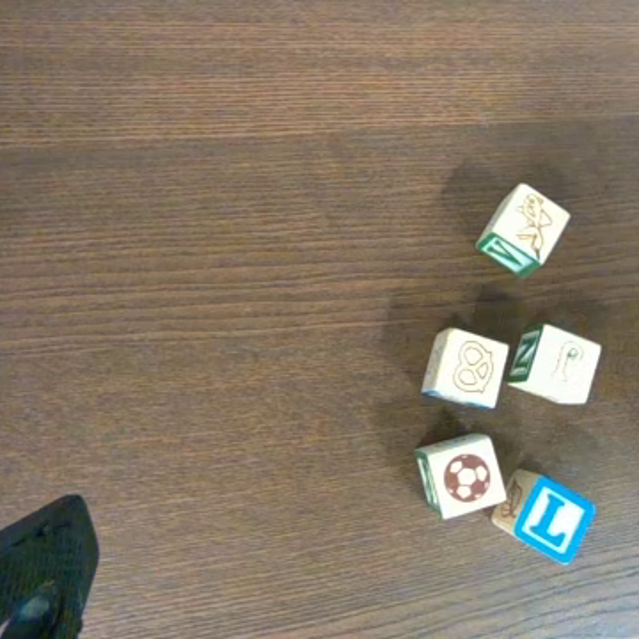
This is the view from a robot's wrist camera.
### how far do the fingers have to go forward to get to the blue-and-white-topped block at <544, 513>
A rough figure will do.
12 centimeters

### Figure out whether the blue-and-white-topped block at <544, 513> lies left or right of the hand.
right

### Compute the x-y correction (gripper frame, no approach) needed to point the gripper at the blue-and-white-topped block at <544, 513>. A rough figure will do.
right by 7 centimeters; down by 12 centimeters

